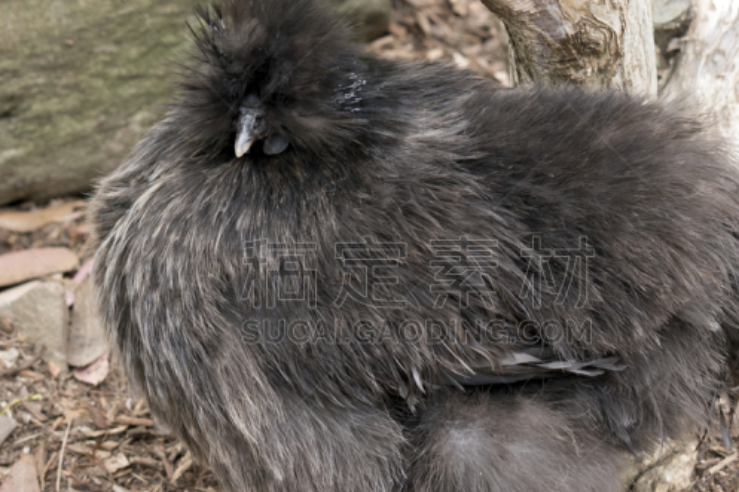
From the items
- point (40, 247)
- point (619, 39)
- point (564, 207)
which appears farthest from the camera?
point (40, 247)

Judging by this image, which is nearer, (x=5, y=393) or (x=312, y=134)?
(x=312, y=134)

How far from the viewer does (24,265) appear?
3.75 m

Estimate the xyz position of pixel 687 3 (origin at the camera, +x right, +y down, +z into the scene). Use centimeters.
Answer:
(112, -85, 333)

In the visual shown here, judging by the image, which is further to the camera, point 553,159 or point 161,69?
point 161,69

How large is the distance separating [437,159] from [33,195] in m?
2.28

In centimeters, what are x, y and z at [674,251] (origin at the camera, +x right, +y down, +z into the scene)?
(75, 1, 229)

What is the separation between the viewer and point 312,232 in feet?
7.60

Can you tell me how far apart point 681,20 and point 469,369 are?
67.7 inches

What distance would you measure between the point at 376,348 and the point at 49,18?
7.18 feet

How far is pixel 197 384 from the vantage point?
2430 mm

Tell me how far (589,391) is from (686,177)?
1.97 ft

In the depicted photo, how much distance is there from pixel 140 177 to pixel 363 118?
67 centimetres

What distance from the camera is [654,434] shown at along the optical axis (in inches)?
98.9

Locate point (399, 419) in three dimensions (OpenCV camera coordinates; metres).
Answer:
(0.08, 0.46, 2.45)

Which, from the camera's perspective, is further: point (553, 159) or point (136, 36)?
point (136, 36)

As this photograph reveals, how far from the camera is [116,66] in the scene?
12.8 ft

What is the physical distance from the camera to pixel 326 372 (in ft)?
7.72

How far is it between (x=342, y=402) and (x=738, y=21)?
6.76ft

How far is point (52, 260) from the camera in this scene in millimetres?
3781

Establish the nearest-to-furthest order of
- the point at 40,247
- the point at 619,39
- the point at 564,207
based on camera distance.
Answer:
the point at 564,207
the point at 619,39
the point at 40,247

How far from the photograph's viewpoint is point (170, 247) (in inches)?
95.6

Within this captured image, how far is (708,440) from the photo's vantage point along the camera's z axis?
2.96 m
